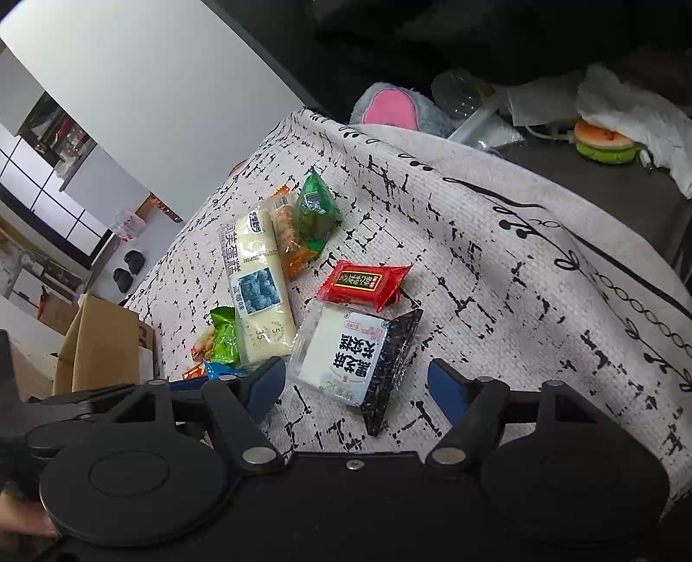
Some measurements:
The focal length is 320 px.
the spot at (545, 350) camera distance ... 13 cm
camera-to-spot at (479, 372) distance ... 15 cm
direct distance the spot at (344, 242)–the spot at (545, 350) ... 16 cm
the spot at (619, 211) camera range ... 18 cm
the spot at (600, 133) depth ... 18 cm
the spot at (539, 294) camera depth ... 12 cm
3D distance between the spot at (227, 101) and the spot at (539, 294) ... 137 cm
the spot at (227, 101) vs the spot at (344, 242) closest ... The spot at (344, 242)
